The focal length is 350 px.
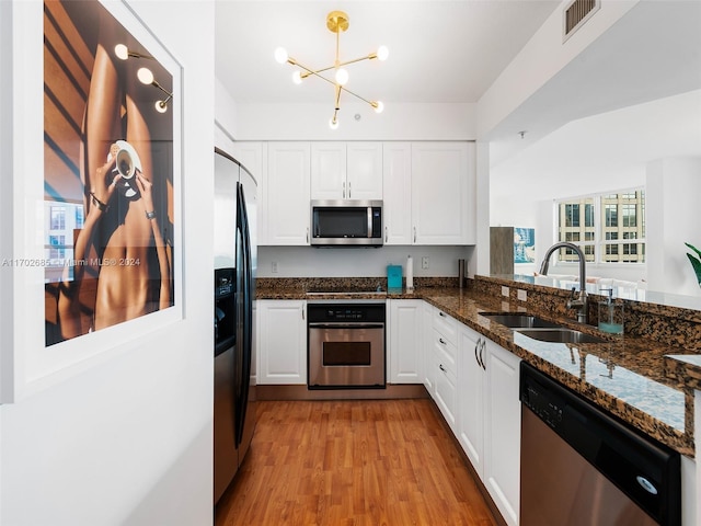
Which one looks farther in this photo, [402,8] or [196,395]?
[402,8]

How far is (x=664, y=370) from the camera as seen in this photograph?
1079 mm

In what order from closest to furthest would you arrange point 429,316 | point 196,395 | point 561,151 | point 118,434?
point 118,434 → point 196,395 → point 429,316 → point 561,151

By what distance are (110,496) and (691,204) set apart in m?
7.48

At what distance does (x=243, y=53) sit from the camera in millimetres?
2432

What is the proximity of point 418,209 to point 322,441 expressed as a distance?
215cm

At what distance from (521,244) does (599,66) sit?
780 cm

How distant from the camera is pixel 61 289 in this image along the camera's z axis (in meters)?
0.54

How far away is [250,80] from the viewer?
2842mm

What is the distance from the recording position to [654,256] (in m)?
5.52

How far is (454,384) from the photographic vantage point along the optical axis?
2.21 m

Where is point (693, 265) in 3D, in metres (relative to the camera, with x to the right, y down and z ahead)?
(5.03, 0.04, 5.13)

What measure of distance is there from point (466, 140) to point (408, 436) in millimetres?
2634

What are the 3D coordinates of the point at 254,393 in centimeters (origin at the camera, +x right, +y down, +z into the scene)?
(-58, 80, 213)

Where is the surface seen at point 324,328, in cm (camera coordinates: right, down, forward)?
(-22, 56, 303)

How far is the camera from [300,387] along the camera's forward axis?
3.06m

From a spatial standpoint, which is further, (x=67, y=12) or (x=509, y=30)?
(x=509, y=30)

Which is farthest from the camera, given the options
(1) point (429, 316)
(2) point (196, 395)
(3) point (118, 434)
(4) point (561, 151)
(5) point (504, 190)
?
(5) point (504, 190)

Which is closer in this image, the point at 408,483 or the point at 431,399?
the point at 408,483

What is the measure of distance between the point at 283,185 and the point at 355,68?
1.20 metres

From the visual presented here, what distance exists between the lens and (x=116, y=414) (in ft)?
2.32

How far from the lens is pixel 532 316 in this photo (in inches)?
81.3

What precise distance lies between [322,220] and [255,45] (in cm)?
148
